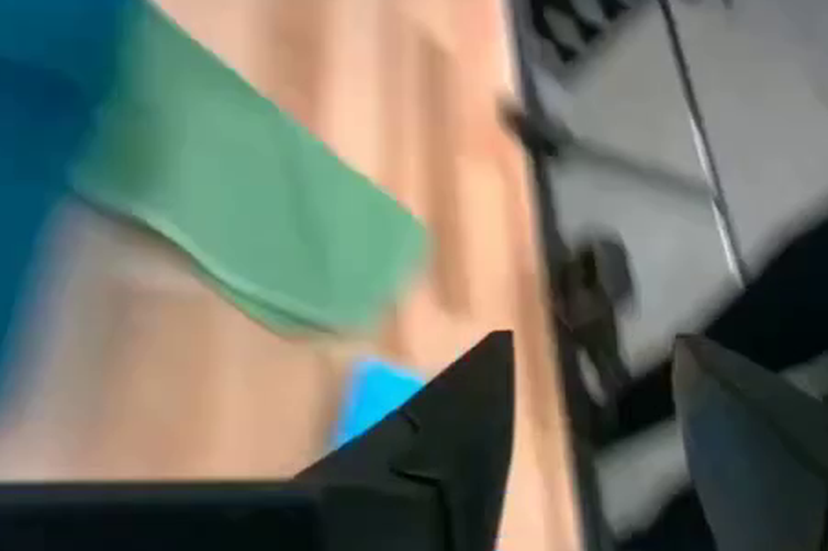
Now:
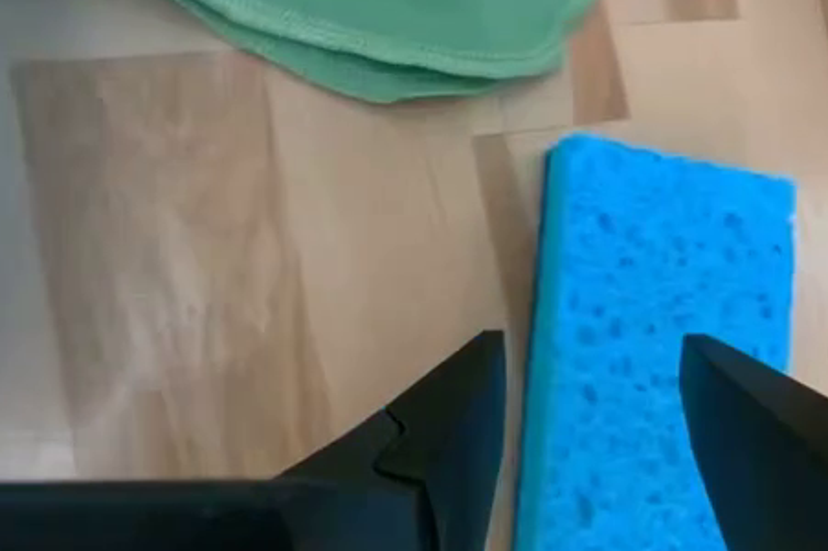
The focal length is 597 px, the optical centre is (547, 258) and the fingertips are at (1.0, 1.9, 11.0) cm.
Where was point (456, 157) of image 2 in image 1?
[310, 368]
